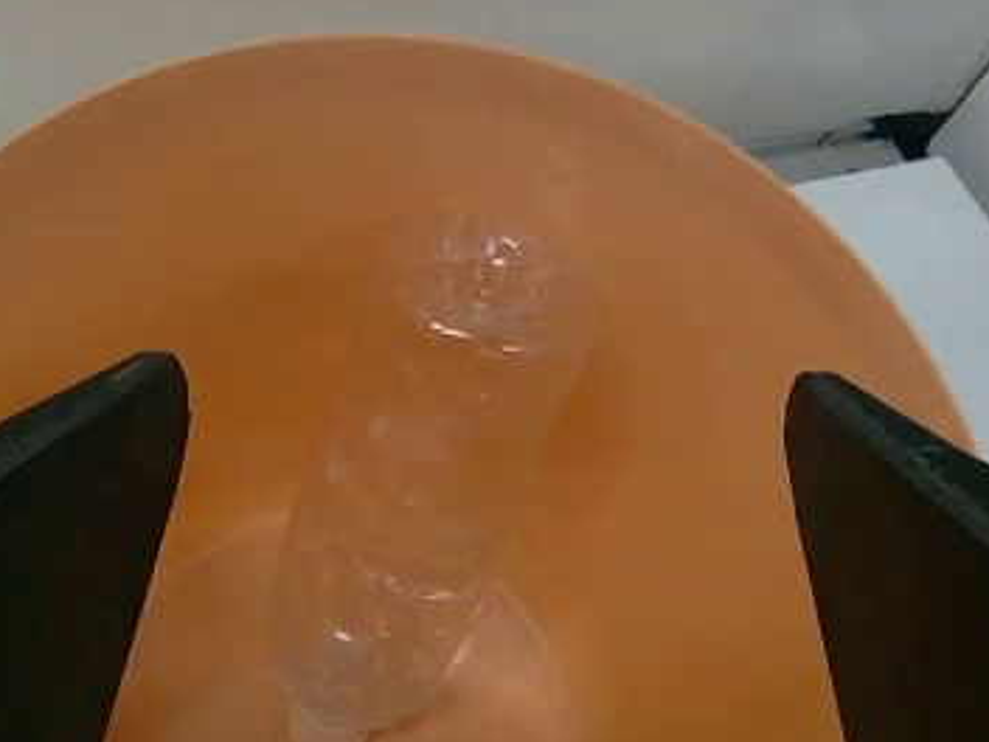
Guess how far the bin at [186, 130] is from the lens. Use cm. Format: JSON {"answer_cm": 28.5}
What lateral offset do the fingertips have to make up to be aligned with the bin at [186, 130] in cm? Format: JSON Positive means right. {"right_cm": -8.3}
